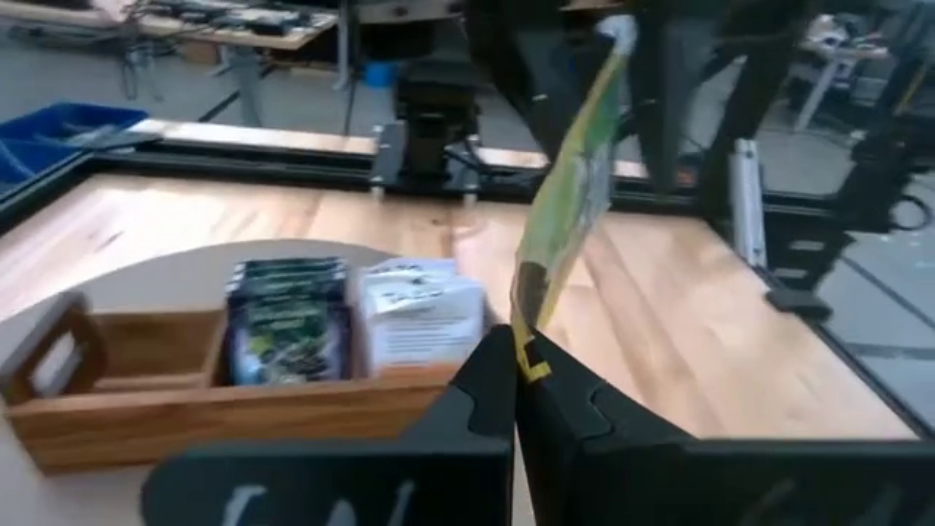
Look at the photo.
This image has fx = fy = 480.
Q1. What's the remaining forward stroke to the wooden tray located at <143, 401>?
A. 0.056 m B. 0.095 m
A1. B

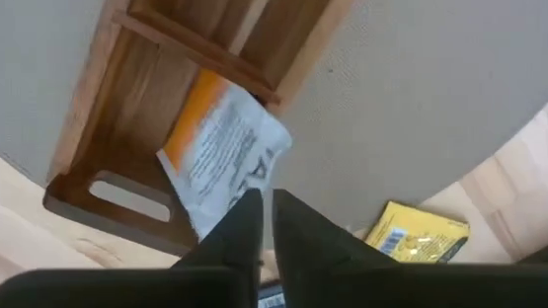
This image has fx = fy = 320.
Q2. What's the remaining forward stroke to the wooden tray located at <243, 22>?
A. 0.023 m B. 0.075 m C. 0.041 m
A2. B

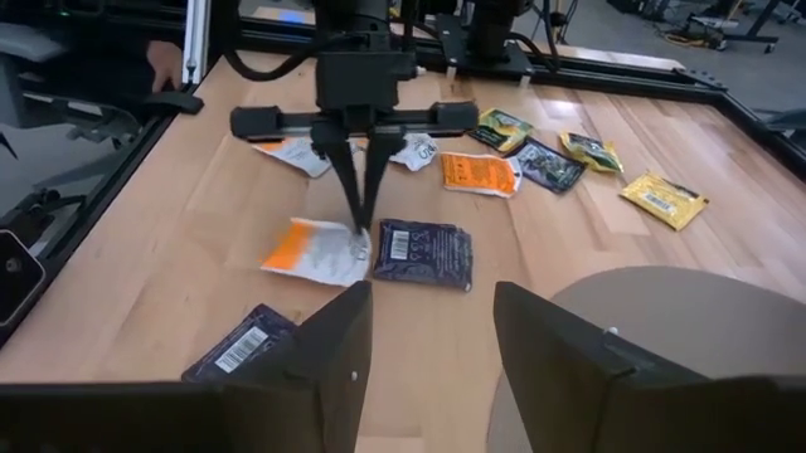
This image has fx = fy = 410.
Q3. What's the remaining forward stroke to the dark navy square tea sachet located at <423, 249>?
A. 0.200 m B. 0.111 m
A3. A

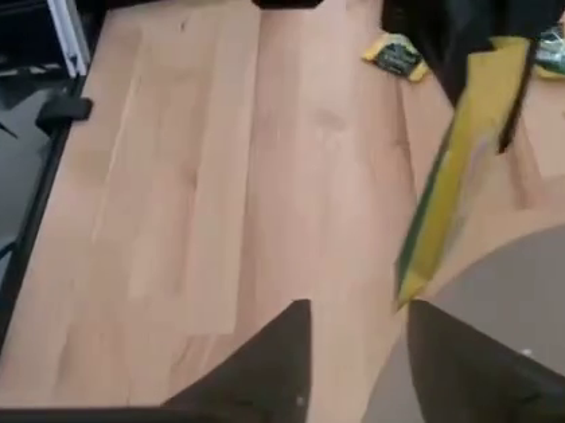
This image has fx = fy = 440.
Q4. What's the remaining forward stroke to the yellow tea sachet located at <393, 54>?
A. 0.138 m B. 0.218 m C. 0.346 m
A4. C

